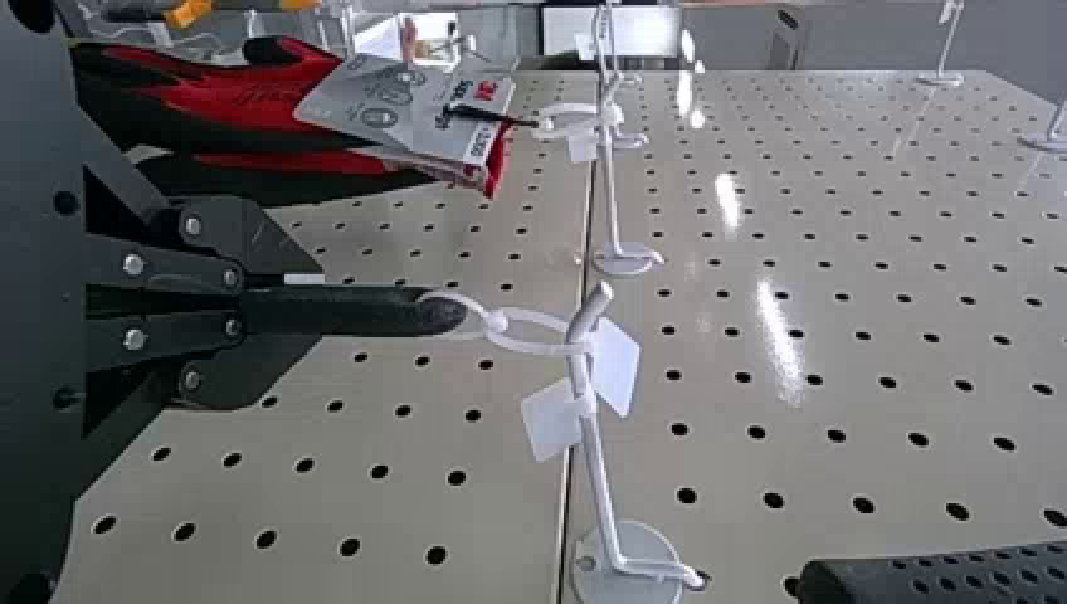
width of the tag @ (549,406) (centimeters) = 1.2
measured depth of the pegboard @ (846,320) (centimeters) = 25.4
